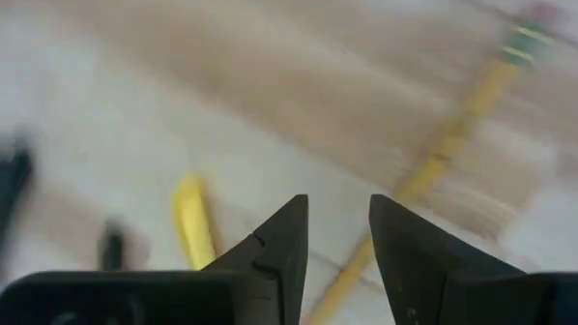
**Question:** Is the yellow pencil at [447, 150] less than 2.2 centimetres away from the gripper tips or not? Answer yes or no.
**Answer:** No

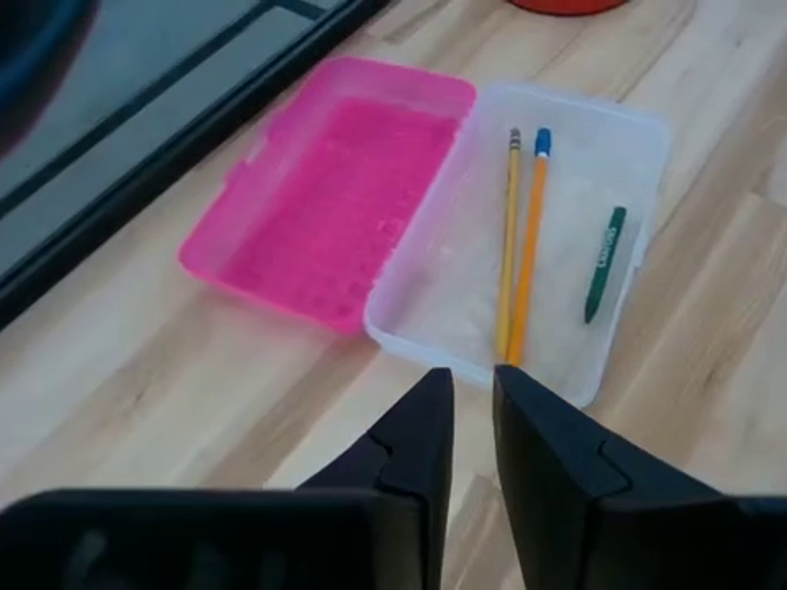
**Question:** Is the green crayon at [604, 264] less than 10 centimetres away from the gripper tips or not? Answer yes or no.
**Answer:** No

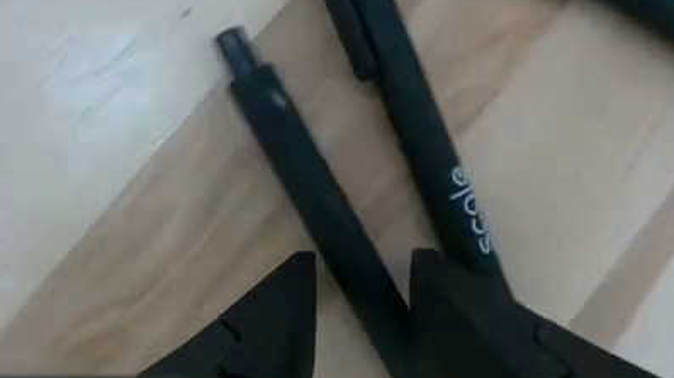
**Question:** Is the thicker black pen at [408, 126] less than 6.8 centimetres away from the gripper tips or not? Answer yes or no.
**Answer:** Yes

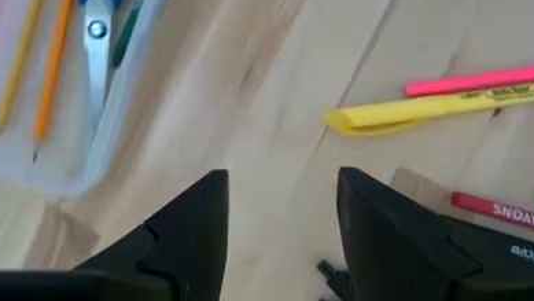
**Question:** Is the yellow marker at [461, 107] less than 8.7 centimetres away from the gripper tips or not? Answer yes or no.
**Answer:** No

